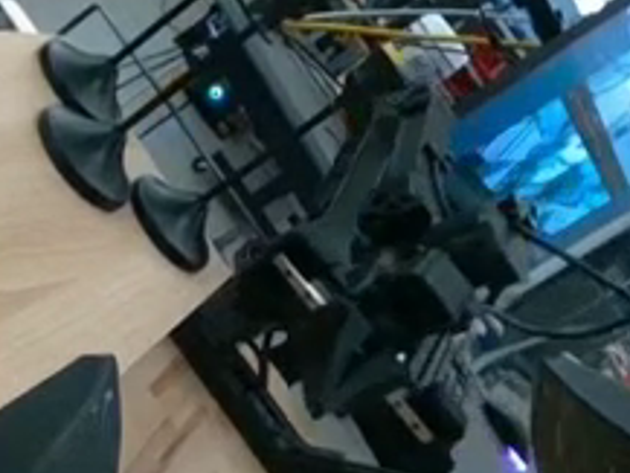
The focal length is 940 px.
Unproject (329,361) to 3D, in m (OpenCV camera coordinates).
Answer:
(0.008, 0.080, 0.607)

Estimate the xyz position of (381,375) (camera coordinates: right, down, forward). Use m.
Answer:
(0.042, 0.091, 0.618)

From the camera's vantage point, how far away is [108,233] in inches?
19.03

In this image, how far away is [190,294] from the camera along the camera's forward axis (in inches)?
20.51

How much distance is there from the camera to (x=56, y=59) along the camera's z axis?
52.9 centimetres

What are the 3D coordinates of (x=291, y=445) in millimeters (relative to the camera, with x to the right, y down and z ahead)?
(-21, 174, 785)

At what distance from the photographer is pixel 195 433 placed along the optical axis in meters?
0.72

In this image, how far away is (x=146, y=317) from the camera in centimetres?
46.1

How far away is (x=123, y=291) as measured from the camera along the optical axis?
45.6cm

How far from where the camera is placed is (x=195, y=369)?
77.7 centimetres

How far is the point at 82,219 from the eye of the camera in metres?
0.47

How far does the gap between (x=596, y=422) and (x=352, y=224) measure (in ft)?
1.76

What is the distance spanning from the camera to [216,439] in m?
0.74

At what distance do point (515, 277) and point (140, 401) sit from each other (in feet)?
0.91
